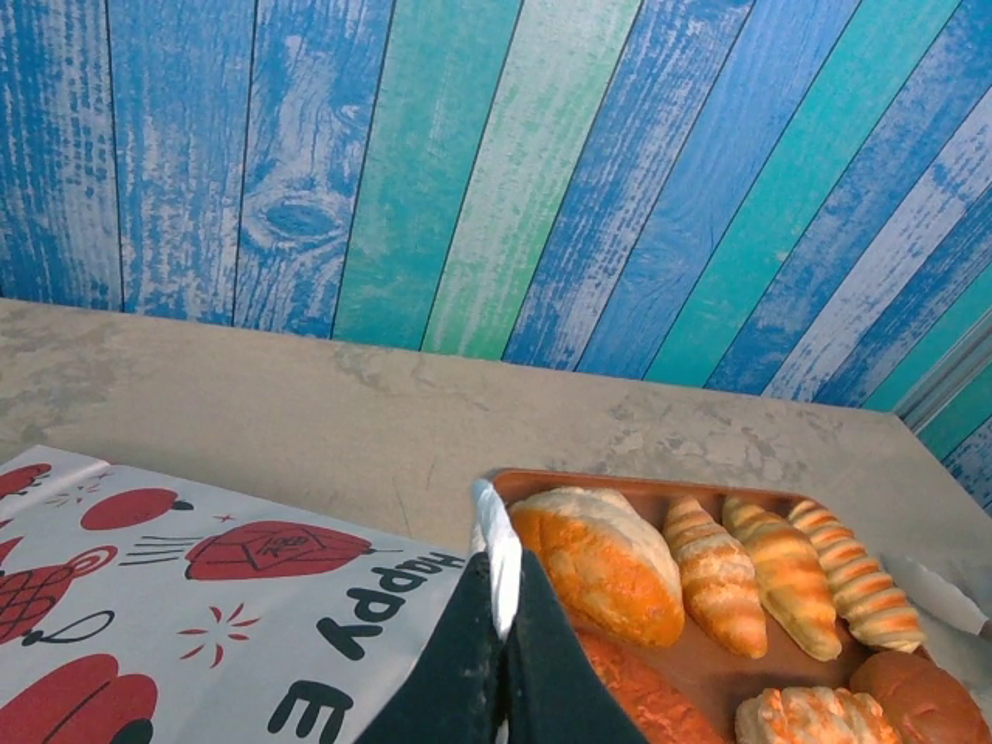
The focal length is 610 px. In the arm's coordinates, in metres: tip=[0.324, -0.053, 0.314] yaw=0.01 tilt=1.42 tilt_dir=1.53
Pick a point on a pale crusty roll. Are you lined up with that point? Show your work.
Pale crusty roll: at (715, 561)
Where the gripper would land if lowered straight down: (502, 582)
Offset right in the picture ≈ 0.252 m
Offset up in the picture ≈ 0.236 m
Picture right, in the arm's axes = (cos(yaw), sin(yaw)) = (cos(0.01), sin(0.01)) = (1.000, 0.010)
Picture up, in the arm's axes = (-sin(yaw), cos(yaw)) = (-0.010, 1.000)
Move = offset right × picture right + offset up × picture up = 0.252 × (1.000, 0.010) + 0.236 × (-0.010, 1.000) = (0.250, 0.239) m
Goal = tip + move = (0.324, -0.053) + (0.250, 0.239) = (0.574, 0.186) m
Length of the move = √(0.250² + 0.239²) = 0.346 m
Lined up (within 0.02 m)? 0.346 ≥ 0.02, so no
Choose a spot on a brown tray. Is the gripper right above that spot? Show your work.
Brown tray: at (715, 678)
Where the gripper would land if lowered straight down: (502, 582)
Offset right in the picture ≈ 0.257 m
Offset up in the picture ≈ 0.166 m (measured in the arm's xy plane; from this camera angle, the point appears below the landing spot)
Picture right, in the arm's axes = (cos(yaw), sin(yaw)) = (cos(0.01), sin(0.01)) = (1.000, 0.010)
Picture up, in the arm's axes = (-sin(yaw), cos(yaw)) = (-0.010, 1.000)
Move = offset right × picture right + offset up × picture up = 0.257 × (1.000, 0.010) + 0.166 × (-0.010, 1.000) = (0.255, 0.169) m
Goal = tip + move = (0.324, -0.053) + (0.255, 0.169) = (0.579, 0.116) m
Length of the move = √(0.255² + 0.169²) = 0.306 m
Lined up (within 0.02 m)? 0.306 ≥ 0.02, so no
